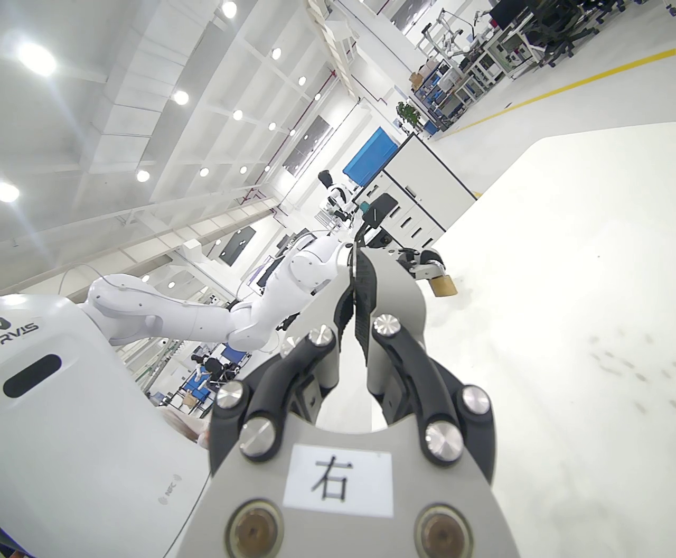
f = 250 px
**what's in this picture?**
A tilted wrist-camera view of a gripper labelled 右 over a white table, with a white robot's body and other arm to the left in a large lab-like room.

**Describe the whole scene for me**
The view is tilted, with a grey and black two-finger gripper in the foreground carrying a white label marked 右. A white robot body and arm are on the left, and a mostly bare white tabletop fills the right, with a small tan object near the other arm's end. Behind them is a big bright room with ceiling lights, white cabinets, desks, office chairs and a yellow floor line.

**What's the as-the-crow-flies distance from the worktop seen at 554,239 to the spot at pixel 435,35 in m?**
About 6.68 m.

